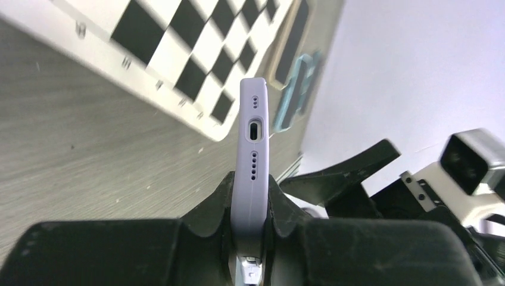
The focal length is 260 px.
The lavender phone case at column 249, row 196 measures 13 mm across.
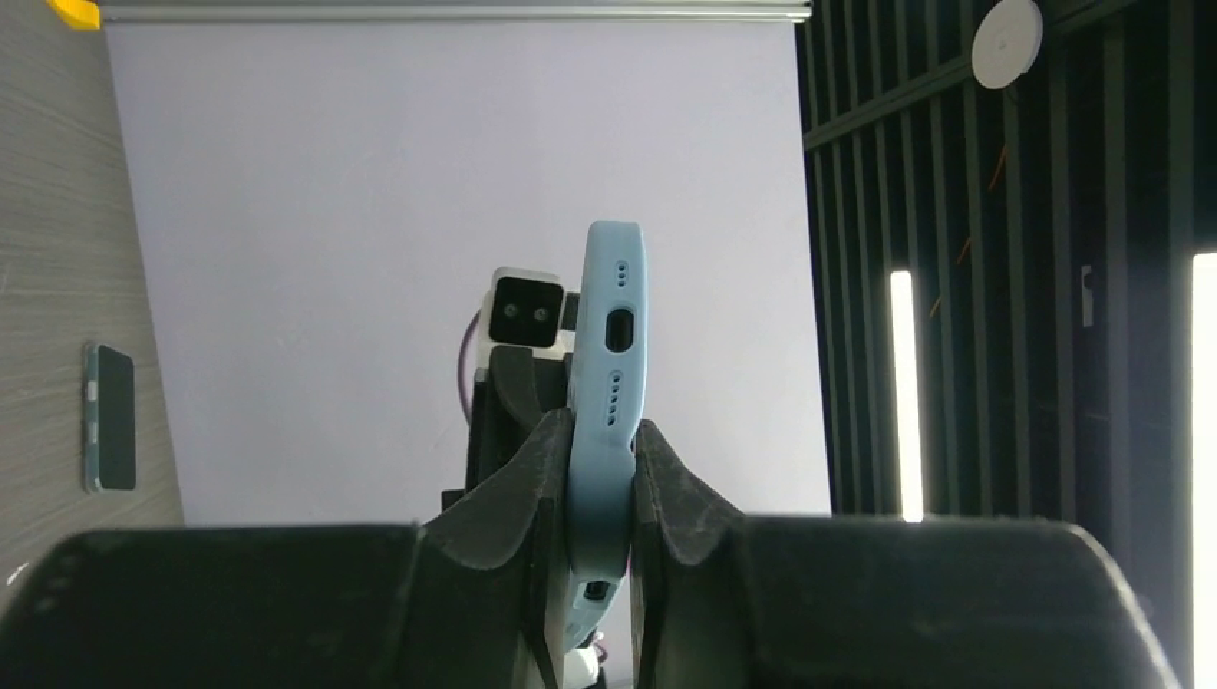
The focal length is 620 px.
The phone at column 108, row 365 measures 51 mm across.
